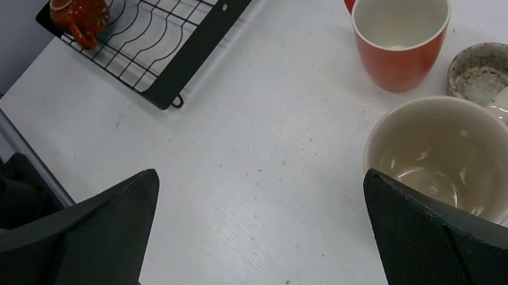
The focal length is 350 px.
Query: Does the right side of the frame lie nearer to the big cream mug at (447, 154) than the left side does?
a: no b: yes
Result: b
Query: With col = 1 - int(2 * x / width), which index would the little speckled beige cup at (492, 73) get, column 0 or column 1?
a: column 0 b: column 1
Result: a
